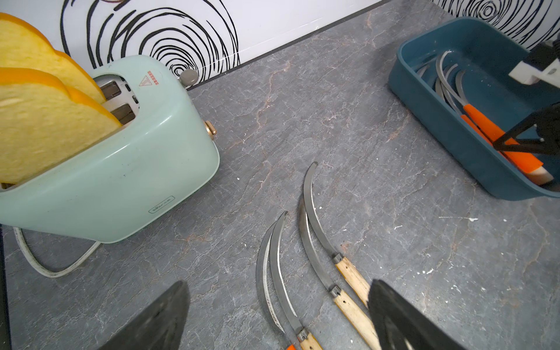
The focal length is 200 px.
(1) how far ahead along the gripper direction is the toaster @ (x=113, y=187)
Give it in centimeters.
Solution: 13.1
(2) Which way is the toaster @ (x=113, y=187) from the gripper, left or right?
Solution: left
